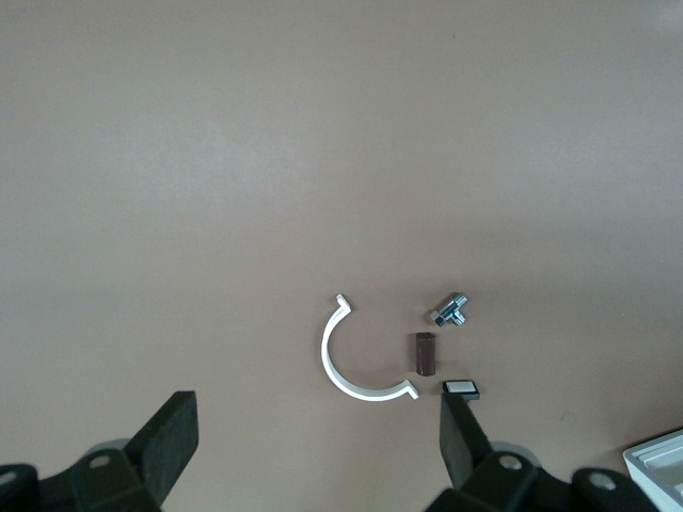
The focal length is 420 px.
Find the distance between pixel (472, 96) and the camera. It's roughly 58.7 cm from the lens.
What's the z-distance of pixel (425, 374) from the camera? About 63.2 cm.
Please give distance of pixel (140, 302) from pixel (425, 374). Somewhere around 45.7 cm.
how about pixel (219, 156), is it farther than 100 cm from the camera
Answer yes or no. no
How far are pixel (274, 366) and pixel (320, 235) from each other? That's roughly 22.2 cm.
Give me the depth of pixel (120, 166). 61.2 cm, roughly.
